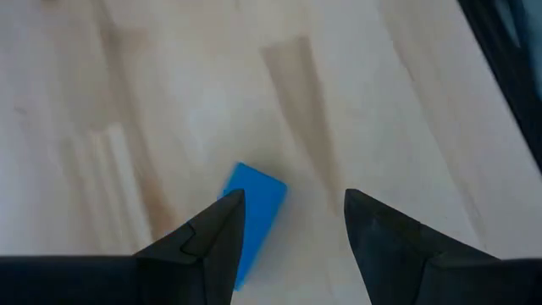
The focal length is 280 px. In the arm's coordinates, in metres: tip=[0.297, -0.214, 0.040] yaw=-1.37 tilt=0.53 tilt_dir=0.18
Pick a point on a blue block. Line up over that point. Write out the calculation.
Blue block: at (254, 206)
Going straight down, the gripper lands at: (289, 204)
Error right in the image ≈ -0.020 m
Error up in the image ≈ -0.001 m
Image right, in the arm's axes = (cos(yaw), sin(yaw)) = (cos(-1.37), sin(-1.37)) = (0.199, -0.980)
Image up, in the arm's axes = (-sin(yaw), cos(yaw)) = (0.980, 0.199)
Move = error right · image right + error up · image up = -0.020 · (0.199, -0.980) + (-0.001) · (0.980, 0.199) = (-0.005, 0.019) m
Target = tip + move = (0.297, -0.214) + (-0.005, 0.019) = (0.292, -0.195) m
Length of the move = √((-0.005)² + 0.019²) = 0.01965 m
Lined up to begin with (within 0.02 m)? 0.01965 < 0.02, so yes
